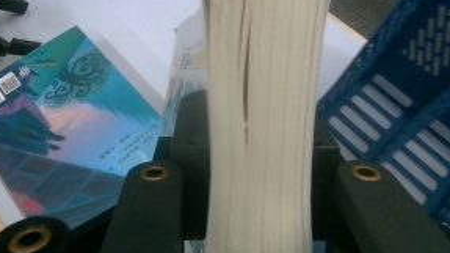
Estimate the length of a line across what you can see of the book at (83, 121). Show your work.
Physical size ≈ 16.8 cm
Opposite edges: (0, 175), (136, 88)
Size in the image = √((136 − 0)² + (175 − 88)²) = 161 px
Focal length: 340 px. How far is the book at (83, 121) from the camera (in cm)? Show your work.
Depth = focal length × physical size ÷ size in the image = 340 × 16.8 ÷ 161 = 35.5 cm
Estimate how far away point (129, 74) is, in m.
0.464
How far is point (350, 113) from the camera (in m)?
0.436
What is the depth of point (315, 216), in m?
0.080
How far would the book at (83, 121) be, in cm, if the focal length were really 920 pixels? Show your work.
Depth = focal length × physical size ÷ size in the image = 920 × 16.8 ÷ 161 = 96.0 cm
